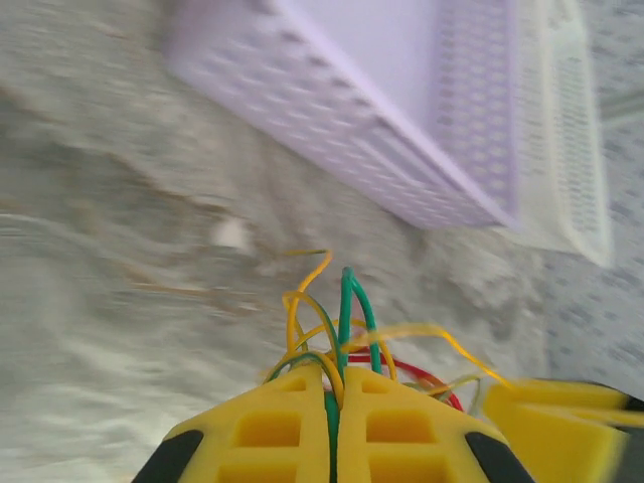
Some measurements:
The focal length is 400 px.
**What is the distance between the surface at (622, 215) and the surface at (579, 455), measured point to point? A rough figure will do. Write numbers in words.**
Sixty-six centimetres.

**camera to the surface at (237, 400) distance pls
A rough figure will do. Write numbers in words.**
Seven centimetres.

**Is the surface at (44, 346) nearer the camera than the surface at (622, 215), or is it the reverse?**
The surface at (44, 346).

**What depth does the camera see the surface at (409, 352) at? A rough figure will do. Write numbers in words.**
Thirty-one centimetres.

